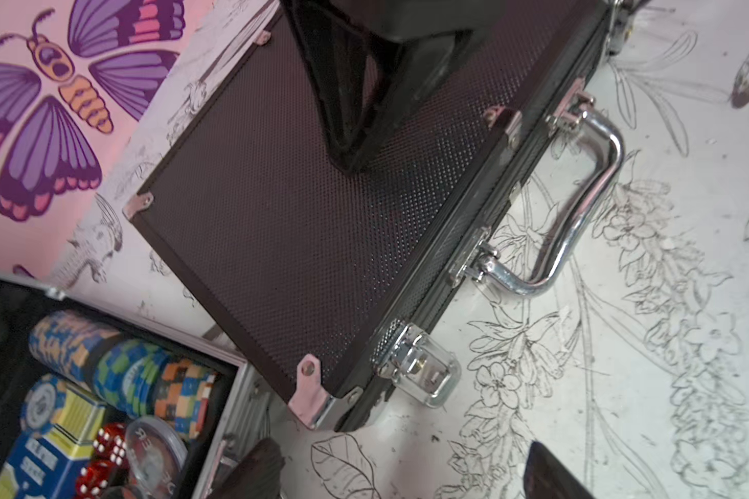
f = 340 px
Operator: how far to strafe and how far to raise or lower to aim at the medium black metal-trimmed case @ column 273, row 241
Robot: Left by 6.7 cm; up by 1.8 cm.
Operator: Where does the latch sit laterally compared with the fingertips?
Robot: Right by 0.6 cm.
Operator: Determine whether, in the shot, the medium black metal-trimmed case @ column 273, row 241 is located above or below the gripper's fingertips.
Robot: Above.
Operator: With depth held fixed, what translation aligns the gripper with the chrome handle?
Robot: Right by 9.7 cm; up by 3.1 cm.
